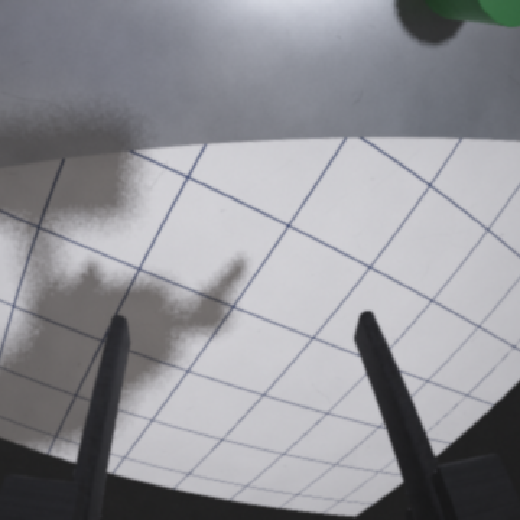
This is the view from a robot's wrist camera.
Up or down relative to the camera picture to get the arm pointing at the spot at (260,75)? Up
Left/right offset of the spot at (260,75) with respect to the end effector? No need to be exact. Right 1 centimetre
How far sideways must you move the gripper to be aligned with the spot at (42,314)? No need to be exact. Left 10 centimetres
